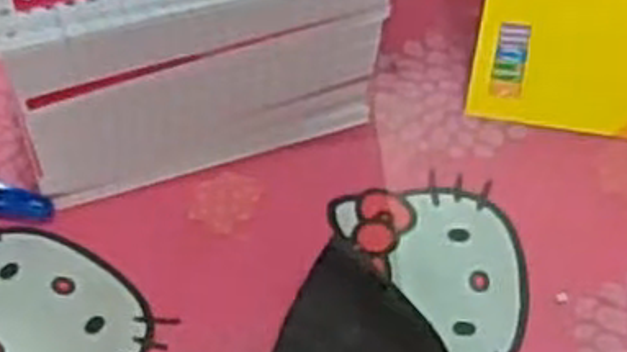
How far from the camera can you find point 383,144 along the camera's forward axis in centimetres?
44.9

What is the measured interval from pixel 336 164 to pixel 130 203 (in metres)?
0.08

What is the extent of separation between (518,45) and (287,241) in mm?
119

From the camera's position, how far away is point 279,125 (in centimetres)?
44.1

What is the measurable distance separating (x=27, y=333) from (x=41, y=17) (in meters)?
0.13

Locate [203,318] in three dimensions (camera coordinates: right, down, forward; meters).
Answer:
(-0.040, 0.052, 0.409)

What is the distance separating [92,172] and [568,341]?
0.609 ft

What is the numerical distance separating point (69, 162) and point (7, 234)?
4.2 centimetres

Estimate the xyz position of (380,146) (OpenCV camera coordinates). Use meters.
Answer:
(0.027, -0.012, 0.449)

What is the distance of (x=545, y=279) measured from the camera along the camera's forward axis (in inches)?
16.55

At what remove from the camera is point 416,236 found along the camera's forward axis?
1.411 feet

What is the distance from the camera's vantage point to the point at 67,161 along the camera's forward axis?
1.341 feet

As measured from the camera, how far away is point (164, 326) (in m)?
0.41

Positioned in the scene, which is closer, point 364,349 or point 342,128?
point 364,349

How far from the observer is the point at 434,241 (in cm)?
42.9

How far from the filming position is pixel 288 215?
433mm

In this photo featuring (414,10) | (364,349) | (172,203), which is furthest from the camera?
(414,10)

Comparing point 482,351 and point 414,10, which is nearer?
point 482,351

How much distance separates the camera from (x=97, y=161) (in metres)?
0.42

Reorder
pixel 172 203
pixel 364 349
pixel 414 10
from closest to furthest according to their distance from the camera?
pixel 364 349, pixel 172 203, pixel 414 10

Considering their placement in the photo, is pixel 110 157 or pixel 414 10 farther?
pixel 414 10

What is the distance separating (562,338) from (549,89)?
0.10m

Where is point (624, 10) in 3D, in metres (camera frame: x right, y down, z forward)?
(0.117, -0.062, 0.434)
